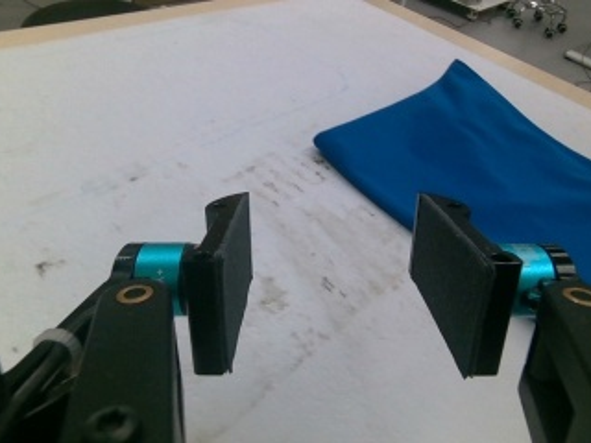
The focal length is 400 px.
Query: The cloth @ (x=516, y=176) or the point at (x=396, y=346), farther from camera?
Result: The cloth @ (x=516, y=176).
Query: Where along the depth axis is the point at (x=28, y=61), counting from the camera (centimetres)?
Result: 33.3 centimetres.
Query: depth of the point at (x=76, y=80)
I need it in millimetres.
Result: 324 millimetres.
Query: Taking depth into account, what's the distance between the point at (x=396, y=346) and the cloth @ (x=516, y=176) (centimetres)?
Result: 18.3 centimetres.
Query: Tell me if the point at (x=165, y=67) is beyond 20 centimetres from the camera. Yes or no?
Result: Yes.
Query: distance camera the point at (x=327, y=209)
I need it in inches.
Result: 10.2 inches.
